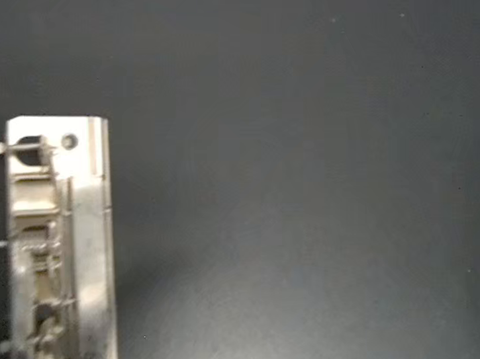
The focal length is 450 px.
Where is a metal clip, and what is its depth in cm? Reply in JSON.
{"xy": [54, 150], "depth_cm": 12.9}
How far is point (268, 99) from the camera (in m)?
0.158
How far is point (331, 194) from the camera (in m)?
0.164
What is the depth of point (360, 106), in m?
0.172
